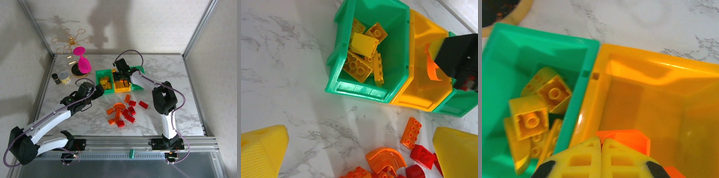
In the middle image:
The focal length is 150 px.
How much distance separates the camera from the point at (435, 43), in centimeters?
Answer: Depth: 21.8 cm.
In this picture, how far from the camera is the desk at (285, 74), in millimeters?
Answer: The desk at (285, 74) sits about 224 mm away.
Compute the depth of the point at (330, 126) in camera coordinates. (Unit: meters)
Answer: 0.243 m from the camera.
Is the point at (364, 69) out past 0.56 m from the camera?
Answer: No.
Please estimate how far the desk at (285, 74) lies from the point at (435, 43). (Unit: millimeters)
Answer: I get 235 mm.
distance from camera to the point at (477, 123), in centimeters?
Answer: Roughly 47.0 cm.
